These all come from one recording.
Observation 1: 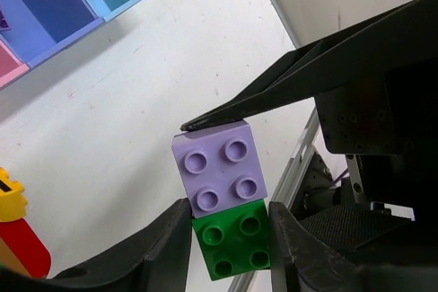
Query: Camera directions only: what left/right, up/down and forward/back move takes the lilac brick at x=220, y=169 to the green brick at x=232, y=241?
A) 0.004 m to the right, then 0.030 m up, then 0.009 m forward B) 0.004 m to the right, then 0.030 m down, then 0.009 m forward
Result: B
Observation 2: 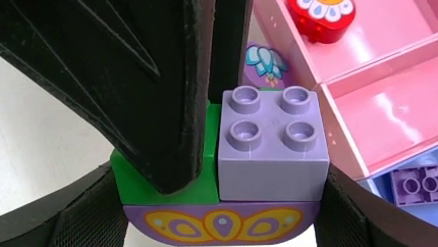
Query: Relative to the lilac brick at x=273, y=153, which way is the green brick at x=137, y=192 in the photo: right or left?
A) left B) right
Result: A
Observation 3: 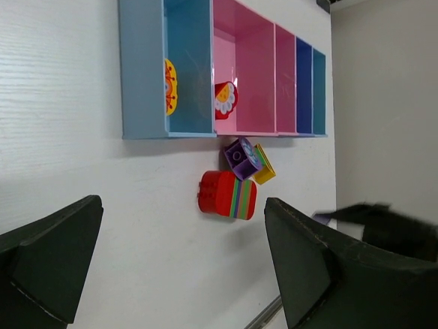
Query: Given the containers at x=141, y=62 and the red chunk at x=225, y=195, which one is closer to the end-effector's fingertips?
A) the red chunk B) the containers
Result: B
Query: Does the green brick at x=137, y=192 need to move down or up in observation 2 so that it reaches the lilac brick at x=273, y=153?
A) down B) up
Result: B
